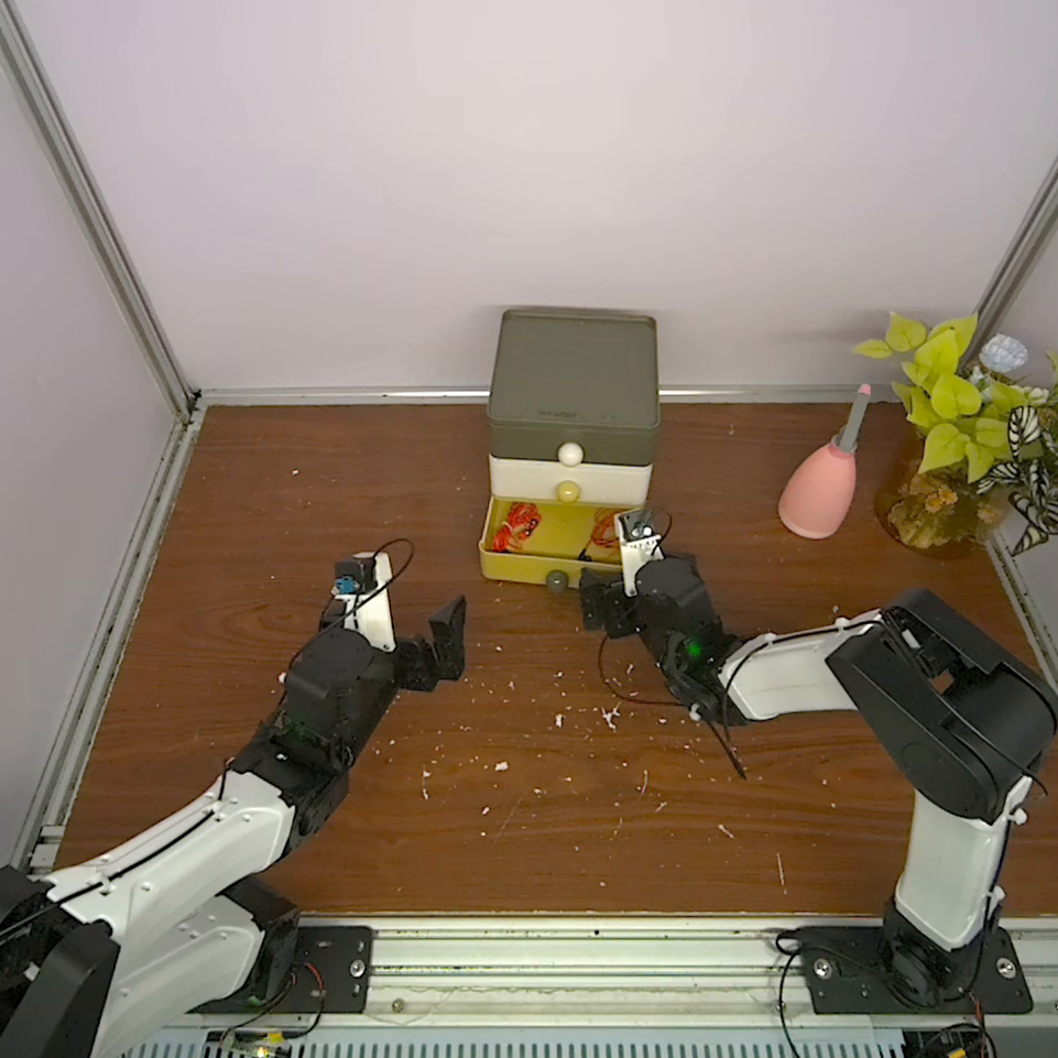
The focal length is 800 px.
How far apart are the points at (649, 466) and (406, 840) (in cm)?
49.3
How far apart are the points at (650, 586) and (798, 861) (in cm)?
33.4
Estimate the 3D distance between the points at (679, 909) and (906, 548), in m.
0.554
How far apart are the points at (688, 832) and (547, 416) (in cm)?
47.2
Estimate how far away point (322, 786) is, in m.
0.639
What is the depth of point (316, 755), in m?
0.662
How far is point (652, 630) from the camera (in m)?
0.785
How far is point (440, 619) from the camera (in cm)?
76.5
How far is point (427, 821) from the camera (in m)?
0.846
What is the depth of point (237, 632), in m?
0.993
